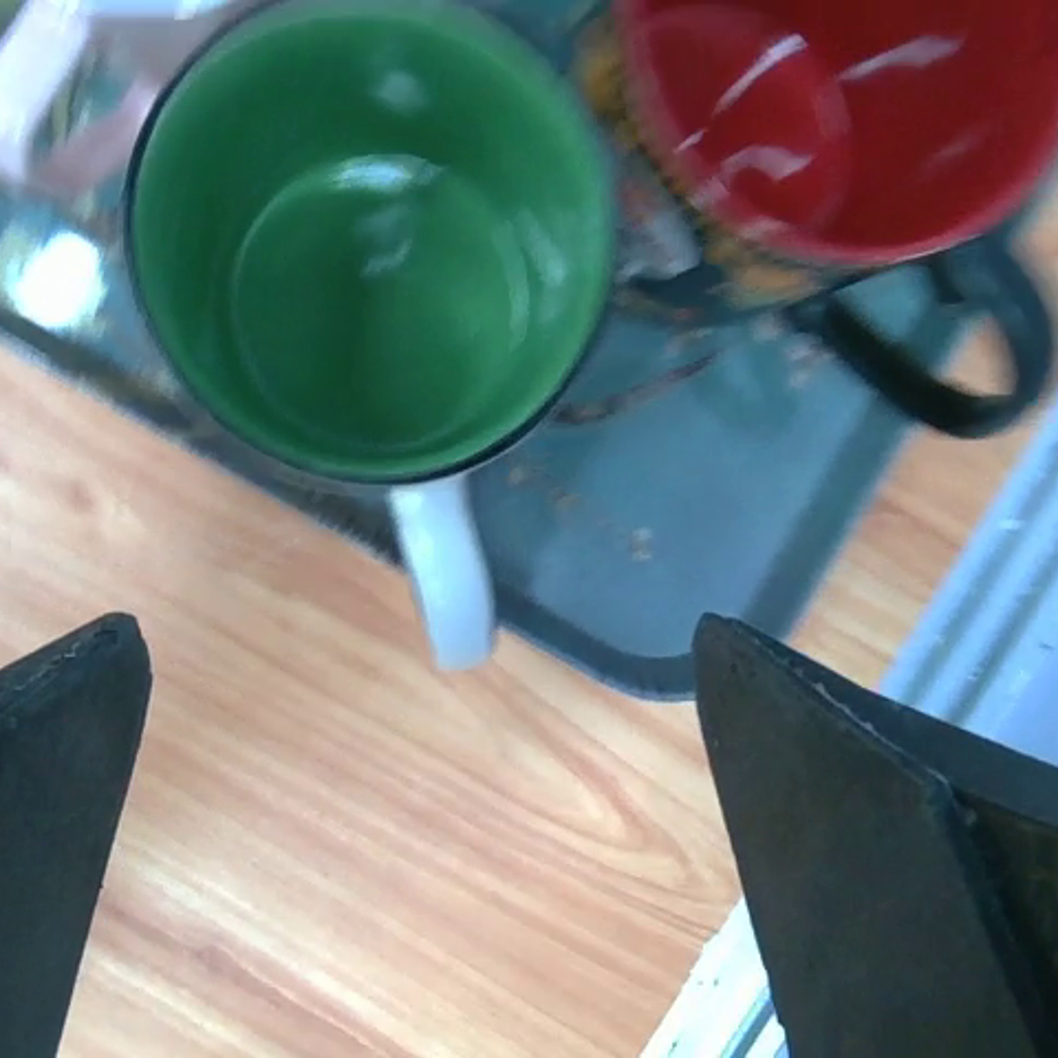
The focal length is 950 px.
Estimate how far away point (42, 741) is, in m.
0.110
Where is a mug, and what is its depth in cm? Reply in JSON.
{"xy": [371, 186], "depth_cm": 22.3}
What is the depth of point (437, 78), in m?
0.198
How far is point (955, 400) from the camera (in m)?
0.255
